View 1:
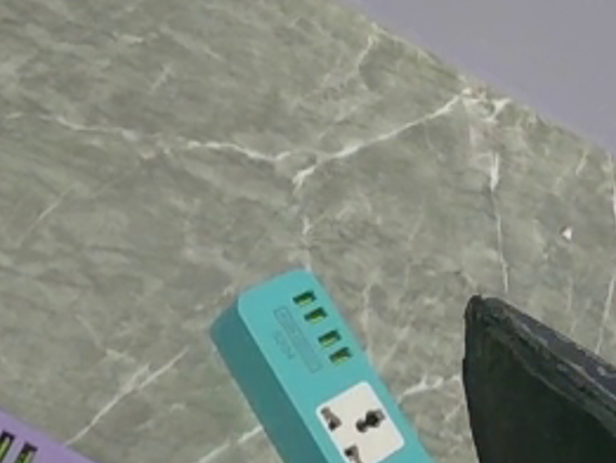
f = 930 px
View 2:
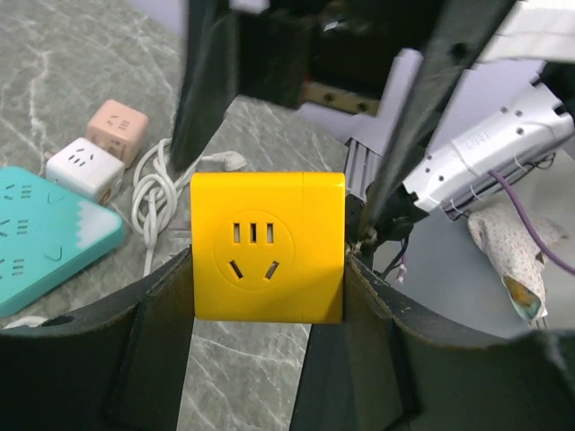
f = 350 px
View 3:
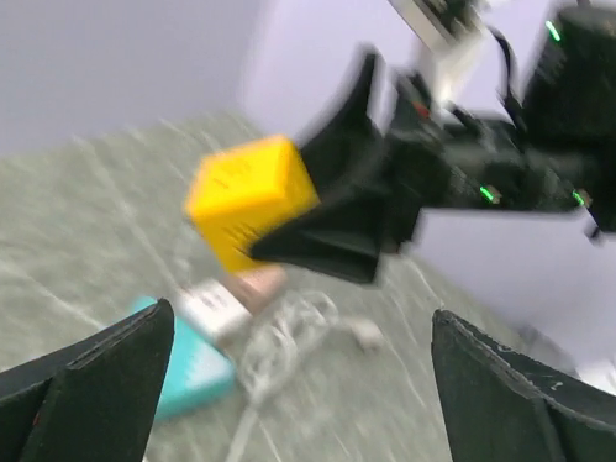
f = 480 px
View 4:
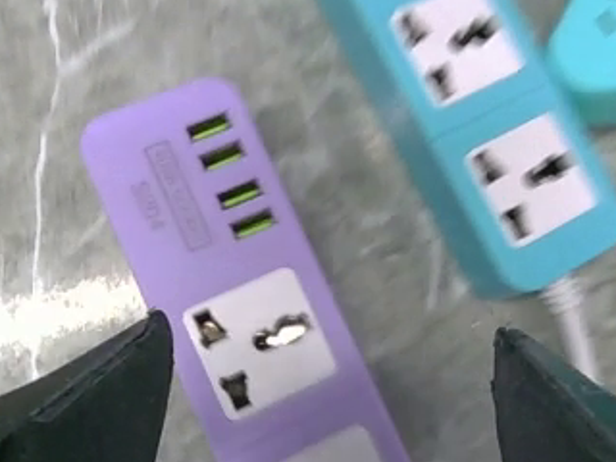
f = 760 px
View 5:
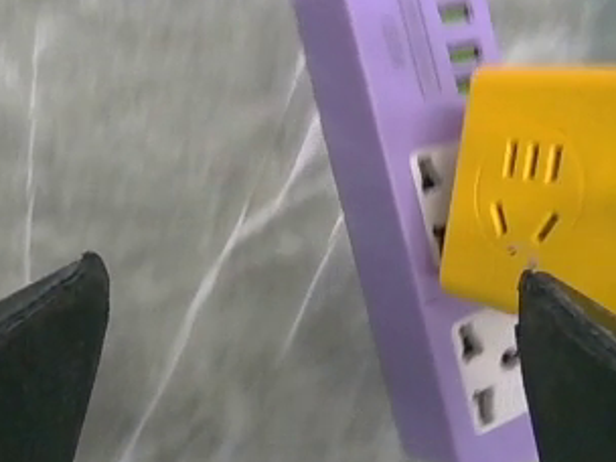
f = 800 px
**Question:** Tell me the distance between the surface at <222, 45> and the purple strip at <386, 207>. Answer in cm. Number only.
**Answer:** 6.7

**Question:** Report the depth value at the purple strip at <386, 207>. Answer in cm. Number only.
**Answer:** 22.5

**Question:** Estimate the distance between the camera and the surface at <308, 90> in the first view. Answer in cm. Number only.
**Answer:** 55.3

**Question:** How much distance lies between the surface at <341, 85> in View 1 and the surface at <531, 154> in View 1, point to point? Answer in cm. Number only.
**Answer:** 14.4

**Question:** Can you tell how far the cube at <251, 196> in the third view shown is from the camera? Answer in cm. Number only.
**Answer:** 27.3

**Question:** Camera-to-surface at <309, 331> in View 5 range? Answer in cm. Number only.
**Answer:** 23.9

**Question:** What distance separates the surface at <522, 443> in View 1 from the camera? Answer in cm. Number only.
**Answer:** 12.2

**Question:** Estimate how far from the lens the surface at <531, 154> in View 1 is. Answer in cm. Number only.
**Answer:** 62.4

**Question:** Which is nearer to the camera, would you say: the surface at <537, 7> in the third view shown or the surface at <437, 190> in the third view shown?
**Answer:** surface at <437, 190> in the third view shown

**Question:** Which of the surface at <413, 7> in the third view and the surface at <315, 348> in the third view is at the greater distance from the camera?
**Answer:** surface at <315, 348> in the third view

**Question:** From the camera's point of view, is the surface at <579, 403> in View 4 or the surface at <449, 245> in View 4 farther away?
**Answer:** surface at <449, 245> in View 4

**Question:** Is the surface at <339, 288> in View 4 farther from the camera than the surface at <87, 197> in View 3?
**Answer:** no

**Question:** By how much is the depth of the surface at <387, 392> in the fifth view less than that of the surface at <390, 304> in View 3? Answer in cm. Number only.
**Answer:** 47.5

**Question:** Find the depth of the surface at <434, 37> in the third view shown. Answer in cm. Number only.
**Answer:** 23.4

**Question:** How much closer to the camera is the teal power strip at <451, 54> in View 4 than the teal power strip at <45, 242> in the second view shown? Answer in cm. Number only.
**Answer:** 9.6

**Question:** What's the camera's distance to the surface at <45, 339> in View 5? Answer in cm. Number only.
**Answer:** 12.3

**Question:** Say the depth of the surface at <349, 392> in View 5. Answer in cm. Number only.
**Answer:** 24.4

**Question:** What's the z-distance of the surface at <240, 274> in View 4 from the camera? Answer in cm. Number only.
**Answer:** 21.6

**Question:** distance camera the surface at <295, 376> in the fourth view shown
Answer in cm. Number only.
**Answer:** 21.3

